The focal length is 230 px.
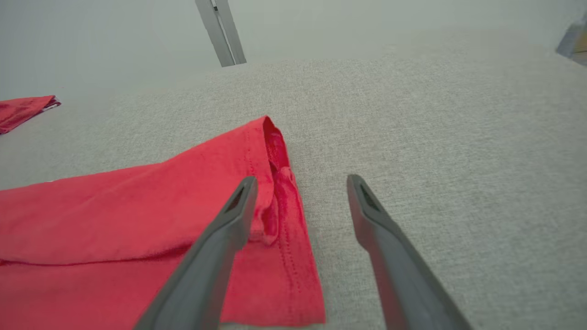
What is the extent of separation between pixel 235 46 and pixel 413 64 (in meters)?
0.51

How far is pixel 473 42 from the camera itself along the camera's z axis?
29.3 centimetres

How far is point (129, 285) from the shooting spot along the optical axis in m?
0.14

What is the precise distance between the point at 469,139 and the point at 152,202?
249mm

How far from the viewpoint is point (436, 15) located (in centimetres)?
57.2

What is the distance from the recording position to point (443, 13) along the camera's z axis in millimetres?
569

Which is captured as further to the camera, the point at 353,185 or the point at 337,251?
the point at 337,251

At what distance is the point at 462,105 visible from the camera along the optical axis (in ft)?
0.68

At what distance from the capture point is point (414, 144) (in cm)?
18.2

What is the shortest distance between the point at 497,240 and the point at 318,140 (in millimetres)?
138

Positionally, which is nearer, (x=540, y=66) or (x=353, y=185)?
(x=353, y=185)

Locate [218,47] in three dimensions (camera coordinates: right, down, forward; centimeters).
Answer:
(-20.8, -32.5, 62.6)

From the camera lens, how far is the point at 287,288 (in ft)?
0.41

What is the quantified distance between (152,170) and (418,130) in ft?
0.72

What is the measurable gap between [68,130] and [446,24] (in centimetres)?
83.8

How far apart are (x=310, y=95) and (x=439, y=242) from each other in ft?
0.60

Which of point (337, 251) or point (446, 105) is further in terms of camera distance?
point (446, 105)

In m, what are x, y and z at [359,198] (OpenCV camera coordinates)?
(0.027, 0.014, 0.090)

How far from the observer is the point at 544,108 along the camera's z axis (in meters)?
0.19

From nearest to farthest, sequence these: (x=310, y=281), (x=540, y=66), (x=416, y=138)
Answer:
(x=310, y=281) → (x=416, y=138) → (x=540, y=66)

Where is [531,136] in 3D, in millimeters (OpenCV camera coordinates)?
(190, -22, 172)

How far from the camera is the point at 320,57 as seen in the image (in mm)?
325

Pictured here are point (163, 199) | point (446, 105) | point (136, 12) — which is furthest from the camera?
point (136, 12)
